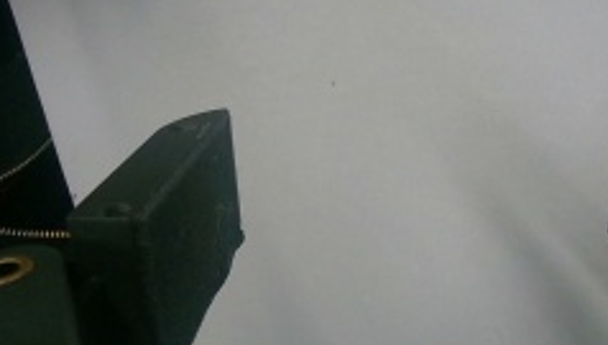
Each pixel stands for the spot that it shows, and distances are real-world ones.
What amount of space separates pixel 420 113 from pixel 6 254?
0.450ft

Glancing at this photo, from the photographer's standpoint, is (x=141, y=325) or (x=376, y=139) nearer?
(x=141, y=325)

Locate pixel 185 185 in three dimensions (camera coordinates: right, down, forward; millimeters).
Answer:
(-16, 2, 83)

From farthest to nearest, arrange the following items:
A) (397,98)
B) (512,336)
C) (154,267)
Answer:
(397,98), (512,336), (154,267)

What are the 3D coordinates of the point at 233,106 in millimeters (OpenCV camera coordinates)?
(-27, -27, 228)

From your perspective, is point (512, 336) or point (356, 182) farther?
point (356, 182)

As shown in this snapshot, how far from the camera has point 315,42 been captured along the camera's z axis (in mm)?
223

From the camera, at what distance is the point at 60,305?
6.8 centimetres

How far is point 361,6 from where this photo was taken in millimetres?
221

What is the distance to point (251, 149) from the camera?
21.4 cm

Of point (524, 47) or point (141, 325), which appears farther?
point (524, 47)

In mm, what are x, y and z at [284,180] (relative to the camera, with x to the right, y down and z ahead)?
(-6, 3, 200)

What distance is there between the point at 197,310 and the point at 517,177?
110mm

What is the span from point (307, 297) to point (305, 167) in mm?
47

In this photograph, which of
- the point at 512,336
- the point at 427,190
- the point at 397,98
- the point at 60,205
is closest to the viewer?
the point at 512,336

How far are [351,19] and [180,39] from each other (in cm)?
8.5

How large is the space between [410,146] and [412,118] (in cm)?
1.1

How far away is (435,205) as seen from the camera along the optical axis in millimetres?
169

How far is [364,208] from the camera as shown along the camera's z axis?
0.592 ft

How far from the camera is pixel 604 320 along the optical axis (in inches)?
5.27

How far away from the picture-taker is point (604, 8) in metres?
0.171

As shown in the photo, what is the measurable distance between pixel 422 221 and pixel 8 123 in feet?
0.878

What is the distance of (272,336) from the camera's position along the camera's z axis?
176mm
